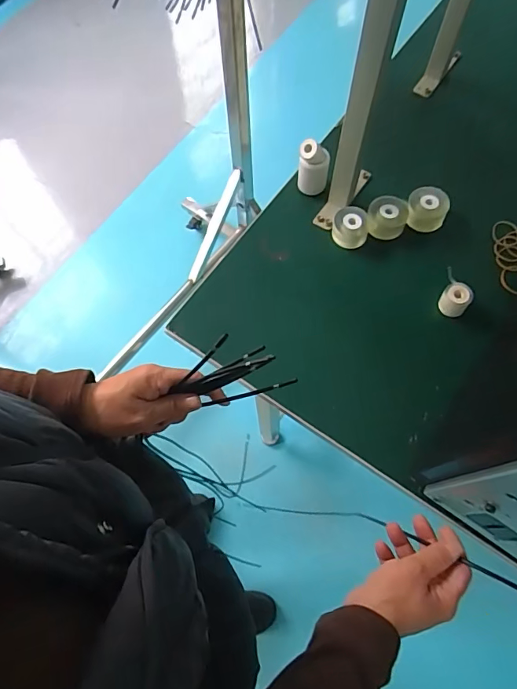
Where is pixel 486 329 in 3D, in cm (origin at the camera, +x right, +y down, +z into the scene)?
(29.1, -2.0, 56.5)

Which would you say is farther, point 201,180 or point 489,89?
point 201,180

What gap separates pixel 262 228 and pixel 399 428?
33.8 centimetres

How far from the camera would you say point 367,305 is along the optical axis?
611 millimetres

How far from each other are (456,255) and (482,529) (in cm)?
36.6

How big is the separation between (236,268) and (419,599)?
1.426 feet

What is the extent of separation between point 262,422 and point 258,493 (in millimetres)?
200

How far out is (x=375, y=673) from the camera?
0.337 meters

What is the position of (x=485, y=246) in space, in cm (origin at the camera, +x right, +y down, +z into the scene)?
(32.6, -14.2, 63.7)

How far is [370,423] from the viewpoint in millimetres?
547

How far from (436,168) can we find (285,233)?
0.954 ft

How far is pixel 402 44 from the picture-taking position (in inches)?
31.49

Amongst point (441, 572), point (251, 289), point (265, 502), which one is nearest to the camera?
point (441, 572)

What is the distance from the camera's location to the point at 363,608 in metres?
0.361

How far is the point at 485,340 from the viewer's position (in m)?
0.557

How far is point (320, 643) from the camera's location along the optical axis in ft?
1.144

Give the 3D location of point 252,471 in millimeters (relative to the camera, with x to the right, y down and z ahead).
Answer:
(-14, 312, 1090)

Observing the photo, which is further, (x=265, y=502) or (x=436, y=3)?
(x=265, y=502)

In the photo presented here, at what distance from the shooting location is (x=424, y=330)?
1.929ft

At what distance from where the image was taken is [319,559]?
107.5 cm

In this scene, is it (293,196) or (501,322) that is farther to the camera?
(293,196)

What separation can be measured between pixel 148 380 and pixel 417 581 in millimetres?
281

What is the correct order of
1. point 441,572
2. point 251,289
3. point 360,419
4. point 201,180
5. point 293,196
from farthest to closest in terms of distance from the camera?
point 201,180 → point 293,196 → point 251,289 → point 360,419 → point 441,572
